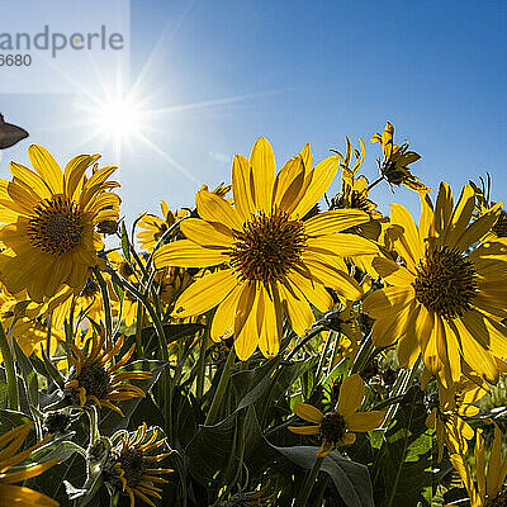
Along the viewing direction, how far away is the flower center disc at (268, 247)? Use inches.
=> 10.3 inches
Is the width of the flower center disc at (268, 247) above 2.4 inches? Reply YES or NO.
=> NO
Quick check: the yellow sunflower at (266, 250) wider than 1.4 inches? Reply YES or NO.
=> YES
